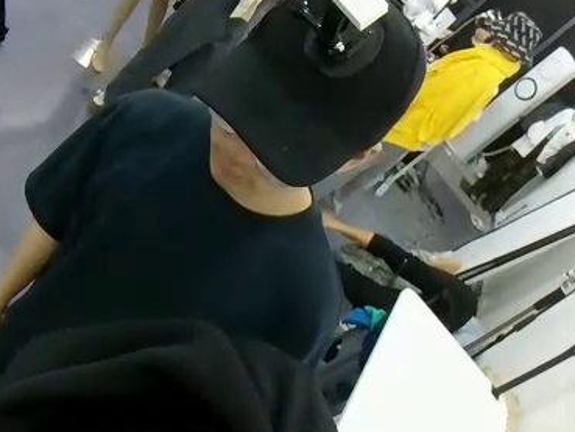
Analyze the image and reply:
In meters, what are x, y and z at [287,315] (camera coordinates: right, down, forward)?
(0.000, 0.123, 0.693)

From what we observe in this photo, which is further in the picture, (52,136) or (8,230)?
(52,136)

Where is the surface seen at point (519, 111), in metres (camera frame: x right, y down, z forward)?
(2.311, -1.084, 5.291)

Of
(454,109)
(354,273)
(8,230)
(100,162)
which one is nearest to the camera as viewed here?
(100,162)

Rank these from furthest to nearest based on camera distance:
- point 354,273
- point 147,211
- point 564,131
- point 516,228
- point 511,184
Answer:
point 511,184 → point 564,131 → point 516,228 → point 354,273 → point 147,211

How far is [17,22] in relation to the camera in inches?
105.10

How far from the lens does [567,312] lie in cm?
283.5

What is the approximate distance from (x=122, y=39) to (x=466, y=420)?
2.767 metres

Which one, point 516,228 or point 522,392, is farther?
point 516,228

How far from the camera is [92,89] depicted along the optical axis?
9.110 ft

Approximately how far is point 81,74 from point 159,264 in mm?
2442

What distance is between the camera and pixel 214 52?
7.924 feet

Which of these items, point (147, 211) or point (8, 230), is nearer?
point (147, 211)

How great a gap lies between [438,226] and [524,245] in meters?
1.227

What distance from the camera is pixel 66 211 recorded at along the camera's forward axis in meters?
0.808

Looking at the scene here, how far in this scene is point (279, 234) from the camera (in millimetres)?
687

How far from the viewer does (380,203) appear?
397.0 cm

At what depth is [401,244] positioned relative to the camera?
3817 mm

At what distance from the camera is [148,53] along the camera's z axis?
95.07 inches

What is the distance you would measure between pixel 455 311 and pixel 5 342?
8.086ft

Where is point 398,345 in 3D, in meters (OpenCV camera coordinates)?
(0.315, 0.366, 1.556)

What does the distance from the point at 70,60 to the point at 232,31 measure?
1.017m

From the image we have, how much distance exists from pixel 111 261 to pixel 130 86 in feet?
6.538
